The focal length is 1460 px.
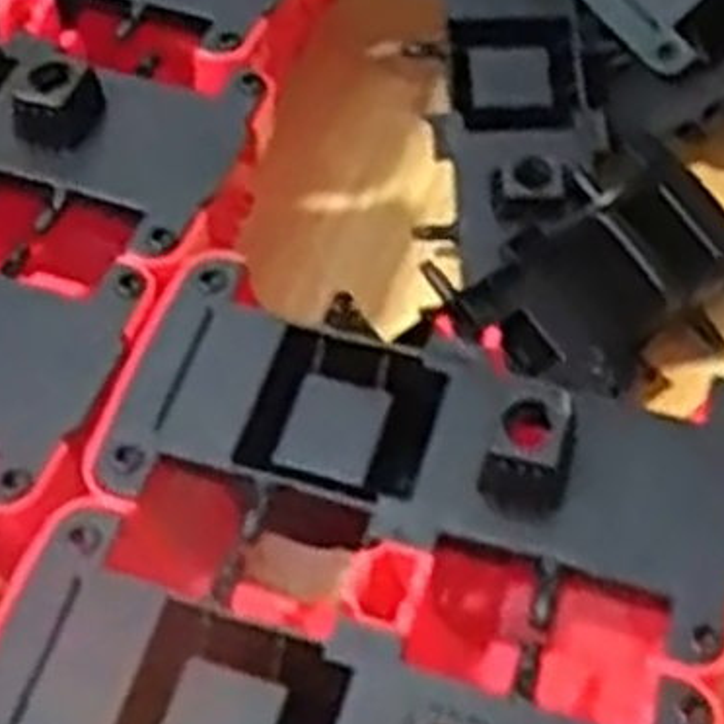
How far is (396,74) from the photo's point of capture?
1.841ft

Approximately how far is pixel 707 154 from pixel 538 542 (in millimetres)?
239

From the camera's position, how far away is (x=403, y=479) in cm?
35.3

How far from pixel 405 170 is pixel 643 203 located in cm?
9.9

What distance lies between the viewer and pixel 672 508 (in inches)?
13.57

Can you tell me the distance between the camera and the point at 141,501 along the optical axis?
345mm

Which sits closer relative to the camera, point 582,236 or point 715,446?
point 715,446

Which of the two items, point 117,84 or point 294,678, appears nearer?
point 294,678

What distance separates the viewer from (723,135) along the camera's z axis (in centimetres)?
53.3

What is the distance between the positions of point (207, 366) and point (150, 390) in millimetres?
15

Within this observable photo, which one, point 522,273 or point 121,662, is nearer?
point 121,662

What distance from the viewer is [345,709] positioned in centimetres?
31.3

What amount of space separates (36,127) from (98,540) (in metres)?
0.130

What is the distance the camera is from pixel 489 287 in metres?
0.462

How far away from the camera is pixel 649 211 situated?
458 mm

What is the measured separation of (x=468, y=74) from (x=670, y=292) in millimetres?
112

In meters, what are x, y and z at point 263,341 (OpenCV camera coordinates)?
(-0.025, -0.005, 0.370)

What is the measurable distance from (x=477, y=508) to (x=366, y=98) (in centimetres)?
25.3

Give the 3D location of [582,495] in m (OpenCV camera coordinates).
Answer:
(0.051, 0.030, 0.346)

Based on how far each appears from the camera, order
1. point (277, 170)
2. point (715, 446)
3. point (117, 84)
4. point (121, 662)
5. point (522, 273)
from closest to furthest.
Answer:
point (121, 662) < point (715, 446) < point (117, 84) < point (522, 273) < point (277, 170)

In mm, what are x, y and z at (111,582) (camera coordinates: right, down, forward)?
(-56, 49, 328)

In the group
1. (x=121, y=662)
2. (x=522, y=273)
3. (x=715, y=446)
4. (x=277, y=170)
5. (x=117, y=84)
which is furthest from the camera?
(x=277, y=170)

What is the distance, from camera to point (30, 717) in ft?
1.019
